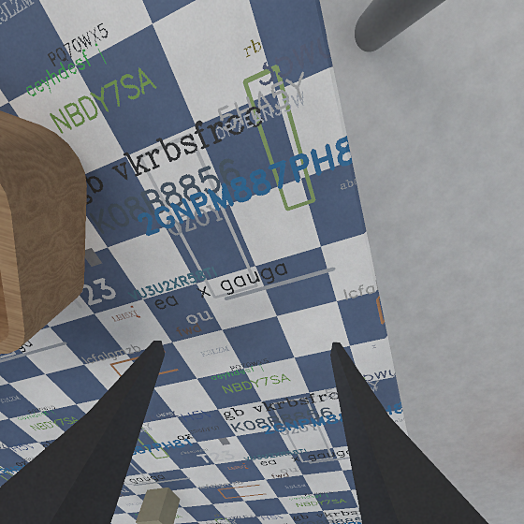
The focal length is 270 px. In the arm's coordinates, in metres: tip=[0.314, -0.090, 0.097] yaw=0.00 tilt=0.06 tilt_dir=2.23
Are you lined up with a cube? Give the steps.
Cube: at (158, 507)
Spot straight below the gripper: (254, 294)
Gap right in the image ≈ -0.105 m
Gap up in the image ≈ -0.266 m
Image right, in the arm's axes = (cos(yaw), sin(yaw)) = (cos(0.00), sin(0.00)) = (1.000, 0.000)
Image up, in the arm's axes = (-sin(yaw), cos(yaw)) = (0.000, 1.000)
Move = gap right × image right + gap up × image up = -0.105 × (1.000, 0.000) + (-0.266) × (0.000, 1.000) = (-0.105, -0.266) m
New position = tip + move = (0.314, -0.090) + (-0.105, -0.266) = (0.209, -0.356) m
Length of the move = √((-0.105)² + (-0.266)²) = 0.286 m
Lined up (within 0.02 m)? 0.286 ≥ 0.02, so no
